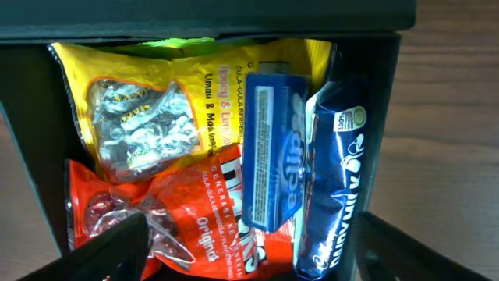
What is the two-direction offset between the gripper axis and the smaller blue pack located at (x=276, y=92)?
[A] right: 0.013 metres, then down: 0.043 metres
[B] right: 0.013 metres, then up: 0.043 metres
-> B
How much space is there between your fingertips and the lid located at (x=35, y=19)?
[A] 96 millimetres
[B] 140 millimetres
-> B
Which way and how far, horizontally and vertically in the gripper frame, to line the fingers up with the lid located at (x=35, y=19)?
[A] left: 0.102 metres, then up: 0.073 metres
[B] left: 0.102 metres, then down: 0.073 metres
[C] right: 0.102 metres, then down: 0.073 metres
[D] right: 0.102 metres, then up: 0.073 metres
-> A
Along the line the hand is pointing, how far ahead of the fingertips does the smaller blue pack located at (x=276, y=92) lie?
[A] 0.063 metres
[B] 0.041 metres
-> B
